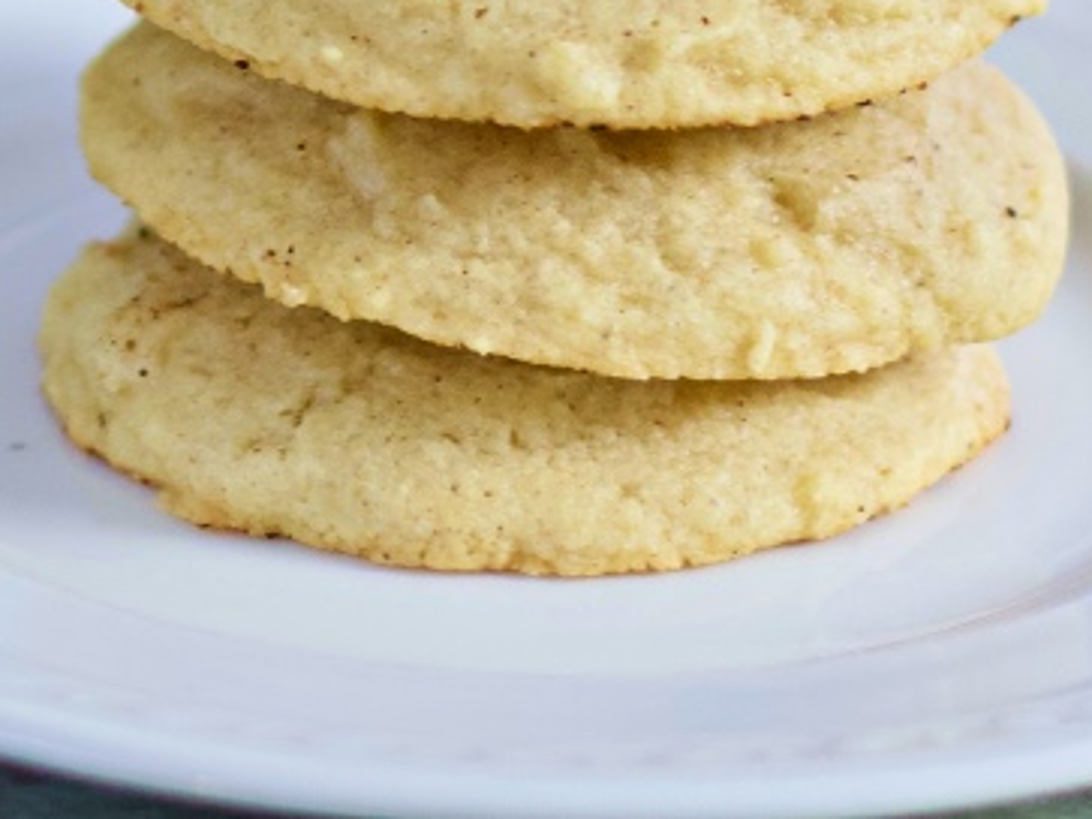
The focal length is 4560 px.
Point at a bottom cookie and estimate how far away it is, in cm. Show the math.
Pixel: (473, 429)
Edges: (49, 383), (970, 456)
Size in pixels = √((970 - 49)² + (456 - 383)²) = 924 px
Real size ≈ 6.9 cm
Distance from the camera = focal length × real size / size in pixels = 4560 × 6.9 / 924 = 34.1 cm
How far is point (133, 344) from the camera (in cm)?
34.7
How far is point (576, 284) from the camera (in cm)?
33.1
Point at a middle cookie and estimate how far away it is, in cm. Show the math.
Pixel: (597, 215)
Edges: (91, 170), (1057, 260)
Size in pixels = √((1057 - 91)² + (260 - 170)²) = 970 px
Real size ≈ 7.2 cm
Distance from the camera = focal length × real size / size in pixels = 4560 × 7.2 / 970 = 33.8 cm
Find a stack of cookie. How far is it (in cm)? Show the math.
Pixel: (546, 124)
Edges: (85, 79), (1060, 197)
Size in pixels = √((1060 - 85)² + (197 - 79)²) = 982 px
Real size ≈ 7.3 cm
Distance from the camera = focal length × real size / size in pixels = 4560 × 7.3 / 982 = 33.9 cm
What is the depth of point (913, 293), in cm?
33.8
